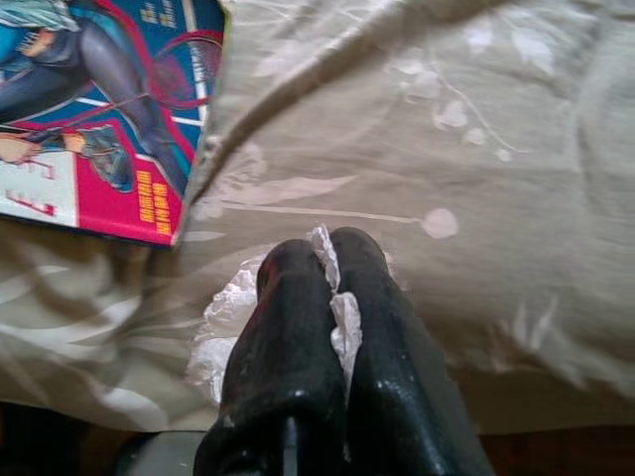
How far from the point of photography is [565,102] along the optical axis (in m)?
0.30

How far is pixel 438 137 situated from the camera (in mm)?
281

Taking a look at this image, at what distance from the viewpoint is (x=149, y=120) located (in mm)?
230

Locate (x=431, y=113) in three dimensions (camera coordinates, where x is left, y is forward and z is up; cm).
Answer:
(-8.1, 28.2, 8.8)

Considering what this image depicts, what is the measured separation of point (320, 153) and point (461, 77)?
0.12m

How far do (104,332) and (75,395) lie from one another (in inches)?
1.74

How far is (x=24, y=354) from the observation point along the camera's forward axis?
0.783 ft

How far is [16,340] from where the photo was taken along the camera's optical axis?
0.779 ft

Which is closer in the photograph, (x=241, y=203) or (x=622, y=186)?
(x=241, y=203)

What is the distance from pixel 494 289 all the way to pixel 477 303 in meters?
0.02

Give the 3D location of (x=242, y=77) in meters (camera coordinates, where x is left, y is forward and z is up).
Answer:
(0.049, 0.253, 0.102)

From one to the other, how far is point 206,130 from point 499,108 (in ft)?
0.69

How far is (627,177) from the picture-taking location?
0.997 ft

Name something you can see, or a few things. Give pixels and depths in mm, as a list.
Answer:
- crumpled white wrapper (227, 317): 114 mm
- book (95, 110): 226 mm

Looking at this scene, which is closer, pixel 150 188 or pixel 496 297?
pixel 150 188

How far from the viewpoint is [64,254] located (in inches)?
9.29

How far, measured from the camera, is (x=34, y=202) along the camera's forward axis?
0.22 metres

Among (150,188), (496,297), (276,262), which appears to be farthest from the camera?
(496,297)
